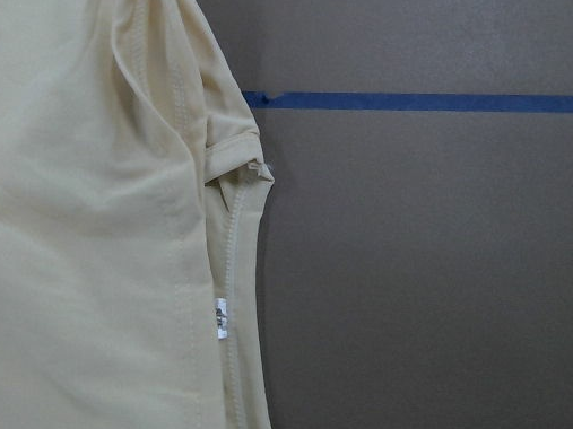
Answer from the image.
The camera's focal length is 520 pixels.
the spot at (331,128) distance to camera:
29 centimeters
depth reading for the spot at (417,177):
27 centimeters
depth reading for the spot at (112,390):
26 centimeters
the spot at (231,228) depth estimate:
28 centimeters
